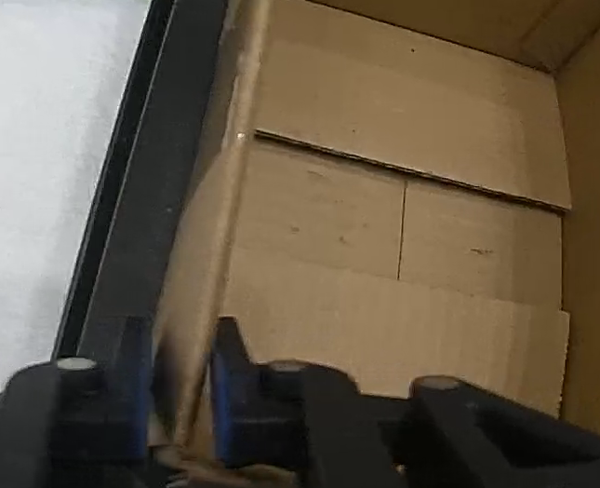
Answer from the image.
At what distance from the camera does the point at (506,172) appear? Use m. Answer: 0.258
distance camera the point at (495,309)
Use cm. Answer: 23.7
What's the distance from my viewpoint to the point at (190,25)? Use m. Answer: 0.257
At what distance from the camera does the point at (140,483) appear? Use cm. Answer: 19.5
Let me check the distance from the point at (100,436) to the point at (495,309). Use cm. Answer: 17.3
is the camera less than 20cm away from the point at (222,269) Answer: Yes.
